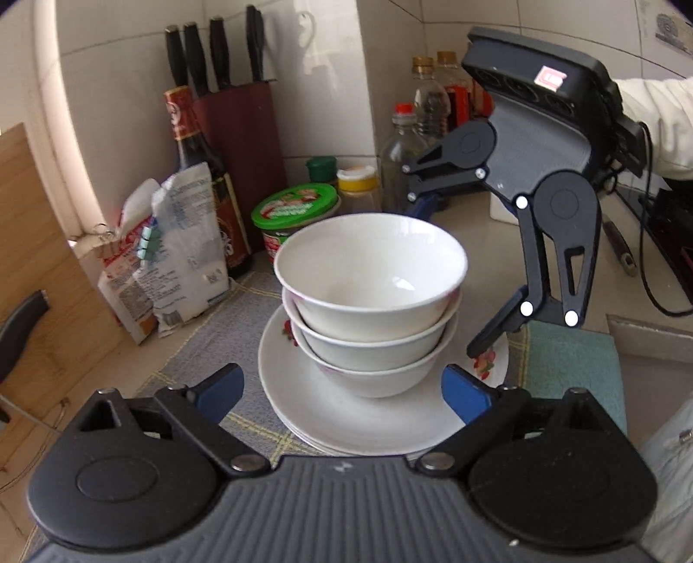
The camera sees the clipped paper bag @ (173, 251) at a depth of 12.1 inches.
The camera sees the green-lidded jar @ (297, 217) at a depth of 13.1 inches.
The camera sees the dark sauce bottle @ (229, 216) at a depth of 14.0 inches.
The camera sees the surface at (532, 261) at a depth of 6.1 inches.
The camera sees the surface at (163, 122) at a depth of 13.7 inches.
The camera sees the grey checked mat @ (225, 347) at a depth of 11.9 inches.
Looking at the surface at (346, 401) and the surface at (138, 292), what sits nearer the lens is the surface at (346, 401).
